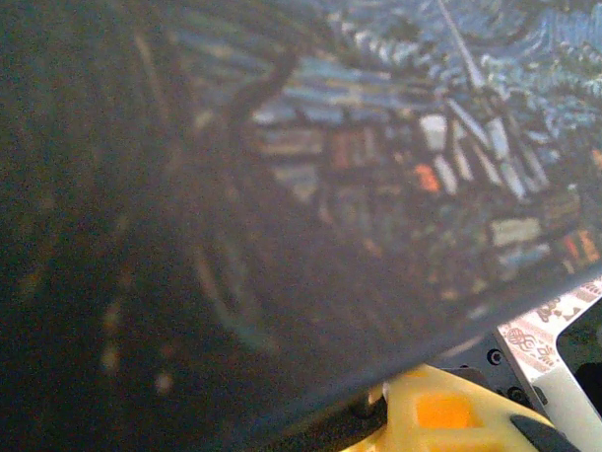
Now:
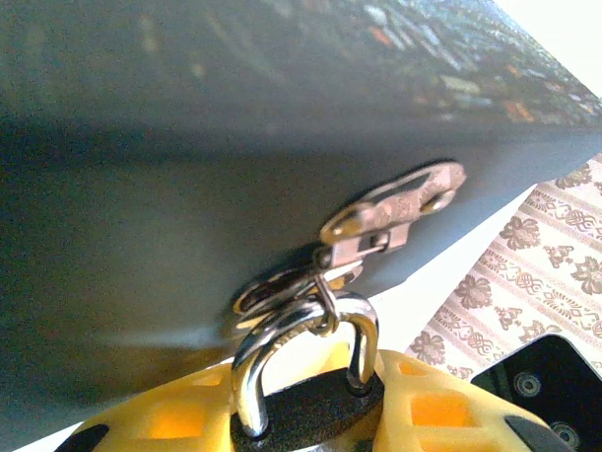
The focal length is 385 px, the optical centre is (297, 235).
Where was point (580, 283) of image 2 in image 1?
out of view
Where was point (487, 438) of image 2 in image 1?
moved
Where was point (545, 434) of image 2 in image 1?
on the gripper
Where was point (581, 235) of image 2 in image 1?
out of view
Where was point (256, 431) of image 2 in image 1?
out of view
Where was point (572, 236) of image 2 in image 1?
out of view
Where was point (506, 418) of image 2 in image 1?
on the gripper
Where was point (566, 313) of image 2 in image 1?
out of view
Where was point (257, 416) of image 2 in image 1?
out of view
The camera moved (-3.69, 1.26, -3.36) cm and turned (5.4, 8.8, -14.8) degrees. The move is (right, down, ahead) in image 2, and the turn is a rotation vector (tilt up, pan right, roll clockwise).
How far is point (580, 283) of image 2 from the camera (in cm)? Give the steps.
Same point in image 1: out of view, so can't triangulate
Depth by eye ≈ 64.3 cm
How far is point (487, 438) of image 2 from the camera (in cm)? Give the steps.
Same point in image 1: it moved, so can't triangulate
Depth by eye ≈ 6.3 cm
